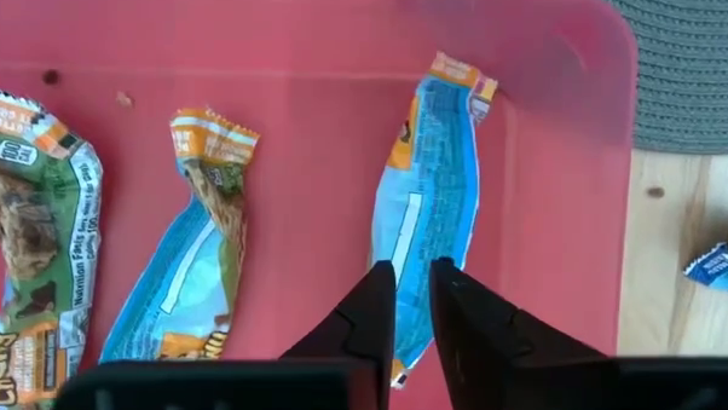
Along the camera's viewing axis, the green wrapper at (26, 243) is 139 millimetres out.
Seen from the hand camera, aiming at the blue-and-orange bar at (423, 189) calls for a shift up.
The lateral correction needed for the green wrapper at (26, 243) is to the left.
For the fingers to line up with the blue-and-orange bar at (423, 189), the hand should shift 8 millimetres right.
